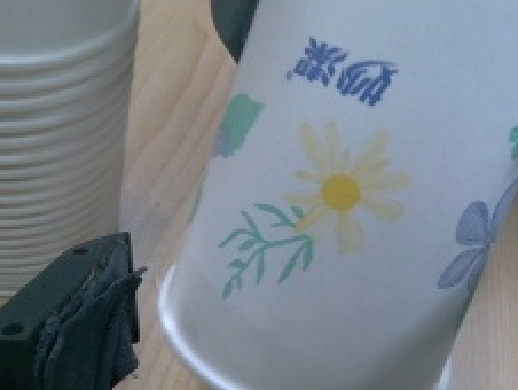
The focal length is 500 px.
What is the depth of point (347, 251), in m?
0.080
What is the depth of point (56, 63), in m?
0.110
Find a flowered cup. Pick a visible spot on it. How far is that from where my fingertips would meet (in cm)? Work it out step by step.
Where the fingertips would meet: pixel (326, 263), depth ≈ 11.2 cm
Flowered cup: pixel (397, 74), depth ≈ 7.0 cm
Ahead = object depth − fingertip depth = 7.0 − 11.2 = -4.2 cm
Right of the fingertips ≈ 0.6 cm
Down from the fingertips ≈ -2.7 cm
Total distance = √(ahead² + right² + down²) = √((-4.2)² + 0.6² + (-2.7)²) = 5.0 cm
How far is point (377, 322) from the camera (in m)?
0.085
